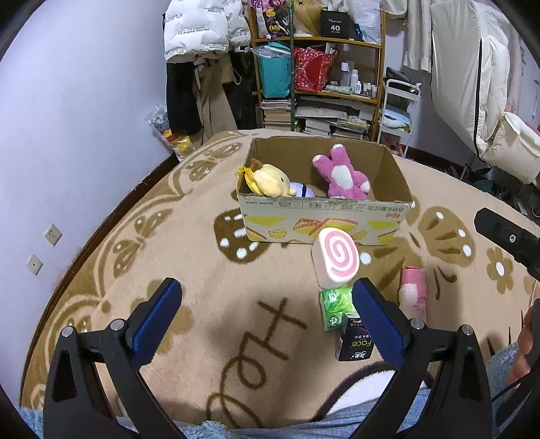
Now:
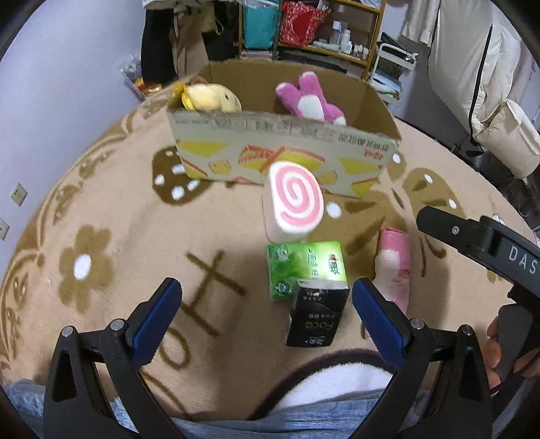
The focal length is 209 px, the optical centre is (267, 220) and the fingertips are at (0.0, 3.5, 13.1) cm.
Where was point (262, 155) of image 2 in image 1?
[312, 224]
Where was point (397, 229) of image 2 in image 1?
[414, 267]
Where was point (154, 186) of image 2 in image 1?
[220, 247]
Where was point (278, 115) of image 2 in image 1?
[326, 199]
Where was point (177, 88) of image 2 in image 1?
[238, 169]
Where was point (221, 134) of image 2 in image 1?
[281, 211]
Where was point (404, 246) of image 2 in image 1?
[421, 278]
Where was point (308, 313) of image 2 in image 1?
[354, 335]
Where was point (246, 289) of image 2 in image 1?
[306, 324]
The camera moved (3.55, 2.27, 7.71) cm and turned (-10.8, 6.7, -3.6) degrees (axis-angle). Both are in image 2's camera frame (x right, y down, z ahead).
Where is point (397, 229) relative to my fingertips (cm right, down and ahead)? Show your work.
Match in image 1: (414, 267)
Lens distortion: too large to triangulate
Depth by eye ≈ 22.5 cm
Right of the camera ≈ 16.4 cm
Down from the camera ≈ 1.2 cm
Offset = (right, down, depth) − fingertips = (16.4, 1.2, 22.5) − (0.0, 3.5, 13.1) = (16.4, -2.3, 9.4) cm
Between the fingers? no
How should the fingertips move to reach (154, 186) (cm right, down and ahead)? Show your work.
Match in image 1: (220, 247)
Lens distortion: too large to triangulate
Depth by eye ≈ 25.1 cm
Right of the camera ≈ -15.3 cm
Down from the camera ≈ -4.6 cm
Offset = (right, down, depth) − fingertips = (-15.3, -4.6, 25.1) − (0.0, 3.5, 13.1) = (-15.3, -8.1, 12.0) cm
Between the fingers? no
